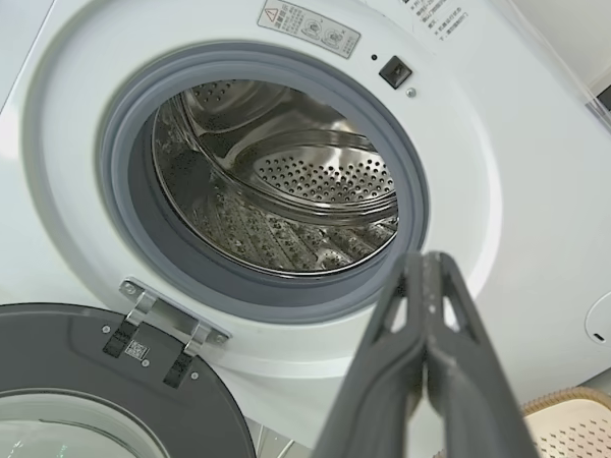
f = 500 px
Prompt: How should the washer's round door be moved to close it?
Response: Swing it gently on its hinge until it latches.

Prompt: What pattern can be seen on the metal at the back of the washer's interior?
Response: It has a pattern of many small round holes.

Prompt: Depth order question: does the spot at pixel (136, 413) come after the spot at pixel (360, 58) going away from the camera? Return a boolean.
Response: true

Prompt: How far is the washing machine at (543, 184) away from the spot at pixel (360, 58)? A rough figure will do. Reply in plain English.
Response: Looks like 205 mm.

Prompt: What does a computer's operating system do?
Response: It manages the hardware and lets other programs run.

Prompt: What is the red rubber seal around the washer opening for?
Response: The seal is grey, not red; it keeps water in.

